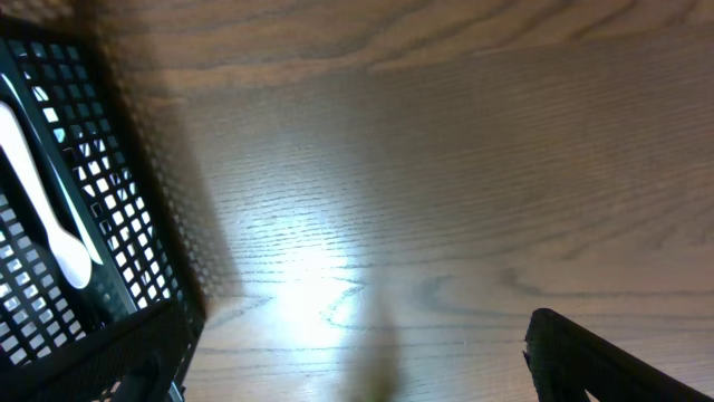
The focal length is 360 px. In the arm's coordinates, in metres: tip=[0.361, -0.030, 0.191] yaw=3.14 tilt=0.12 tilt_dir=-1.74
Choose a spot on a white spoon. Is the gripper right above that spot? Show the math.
White spoon: pixel (68, 249)
Going straight down, the gripper lands at: (350, 164)
Error right in the image ≈ -0.239 m
Error up in the image ≈ -0.070 m
Image right, in the arm's axes = (cos(yaw), sin(yaw)) = (cos(3.14), sin(3.14)) = (-1.000, 0.002)
Image up, in the arm's axes = (-sin(yaw), cos(yaw)) = (-0.002, -1.000)
Move = error right * image right + error up * image up = -0.239 * (-1.000, 0.002) + (-0.070) * (-0.002, -1.000) = (0.239, 0.070) m
Goal = tip + move = (0.361, -0.030) + (0.239, 0.070) = (0.600, 0.040) m
Distance to move = sqrt(0.239^2 + 0.070^2) = 0.249 m
Lined up (within 0.02 m)? 0.249 >= 0.02, so no
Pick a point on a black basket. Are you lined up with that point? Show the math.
Black basket: pixel (97, 180)
Going straight down, the gripper lands at: (350, 164)
Error right in the image ≈ -0.166 m
Error up in the image ≈ 0.003 m
Image right, in the arm's axes = (cos(yaw), sin(yaw)) = (cos(3.14), sin(3.14)) = (-1.000, 0.002)
Image up, in the arm's axes = (-sin(yaw), cos(yaw)) = (-0.002, -1.000)
Move = error right * image right + error up * image up = -0.166 * (-1.000, 0.002) + 0.003 * (-0.002, -1.000) = (0.166, -0.003) m
Goal = tip + move = (0.361, -0.030) + (0.166, -0.003) = (0.527, -0.033) m
Distance to move = sqrt(0.166^2 + (-0.003)^2) = 0.166 m
Lined up (within 0.02 m)? 0.166 >= 0.02, so no
